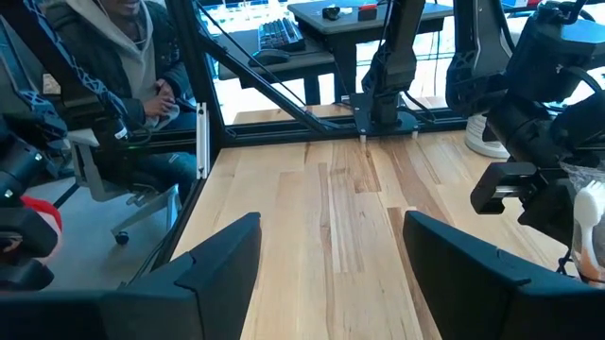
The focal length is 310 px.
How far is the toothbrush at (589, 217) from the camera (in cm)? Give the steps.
Actual span ≈ 7.4 cm
Edge pixels: (589, 183), (589, 278)
Span in pixels = 278 - 183 = 95 px
Distance from the camera = focal length × actual span / span in pixels = 310 × 7.4 / 95 = 24.1 cm
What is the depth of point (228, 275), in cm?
7.3
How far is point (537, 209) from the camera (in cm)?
27.1
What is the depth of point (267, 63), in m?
0.905
